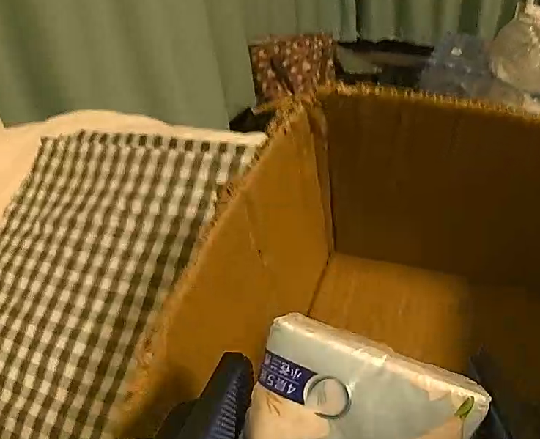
- Give the depth of point (404, 251) relative to the camera.
(A) 0.142 meters (B) 0.294 meters
- B
- Looking at this photo, what's the depth of the open cardboard box @ (448, 186)?
(A) 0.239 meters (B) 0.462 meters (C) 0.894 meters
- A
- Please report the distance between the lens and the green checked cloth @ (45, 274).
(A) 0.212 meters (B) 0.072 meters (C) 0.364 meters (D) 0.124 meters
- C
- Looking at this photo, what's the depth of point (247, 172)?
(A) 0.194 meters (B) 0.109 meters
- A
- Could you tell me how far apart the green checked cloth @ (45, 274) and the open cardboard box @ (448, 186) really are?
(A) 0.074 meters (B) 0.332 meters (C) 0.157 meters (D) 0.702 meters
- B
